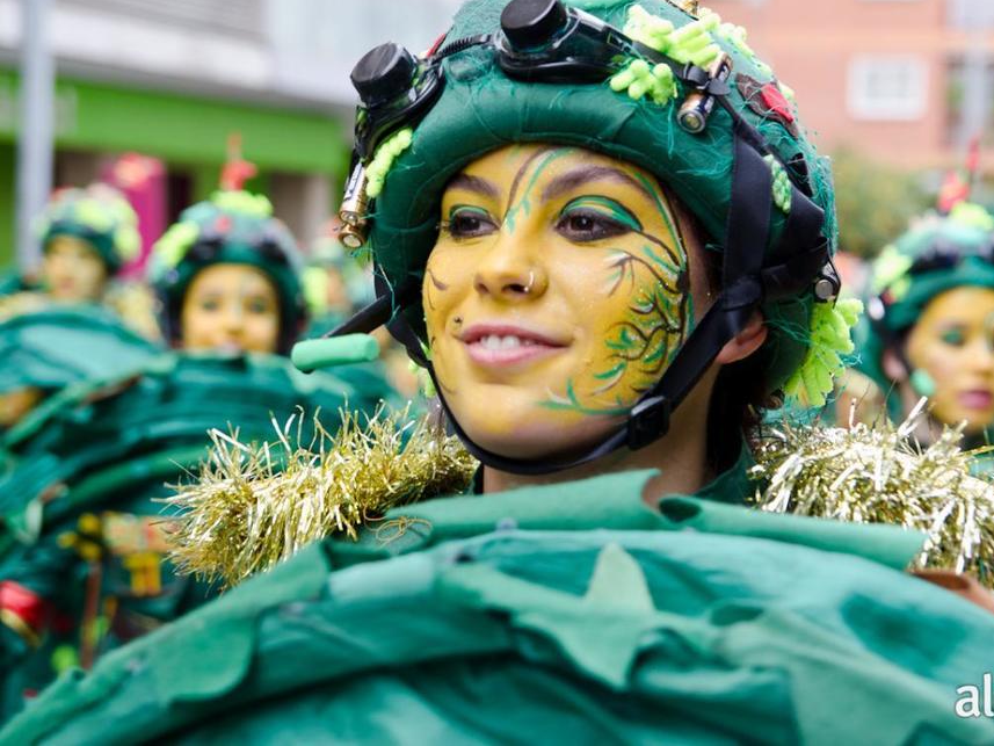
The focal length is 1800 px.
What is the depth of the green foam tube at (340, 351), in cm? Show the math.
Edges: (291, 360), (379, 344)
True span ≈ 14.6 cm
Span in the image = sqrt((379 - 291)^2 + (360 - 344)^2) = 89 px
Depth = focal length * true span / span in the image = 1800 * 14.6 / 89 = 295.3 cm
